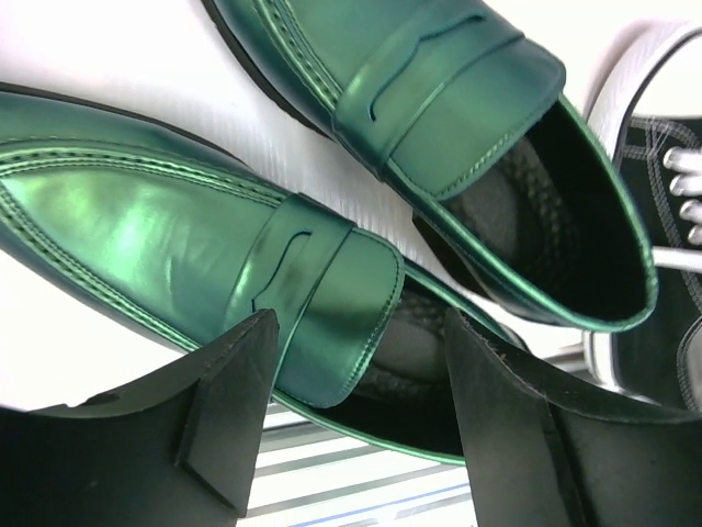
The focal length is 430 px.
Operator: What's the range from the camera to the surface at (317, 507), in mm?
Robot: 291 millimeters.
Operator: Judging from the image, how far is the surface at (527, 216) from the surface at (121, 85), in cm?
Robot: 21.8 centimeters.
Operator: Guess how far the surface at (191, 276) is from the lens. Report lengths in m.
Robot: 0.171 meters.
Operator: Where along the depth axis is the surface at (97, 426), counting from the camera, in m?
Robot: 0.050 meters.
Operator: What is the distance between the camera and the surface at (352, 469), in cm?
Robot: 29.3 centimeters.
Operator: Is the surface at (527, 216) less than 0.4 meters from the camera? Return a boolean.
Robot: True
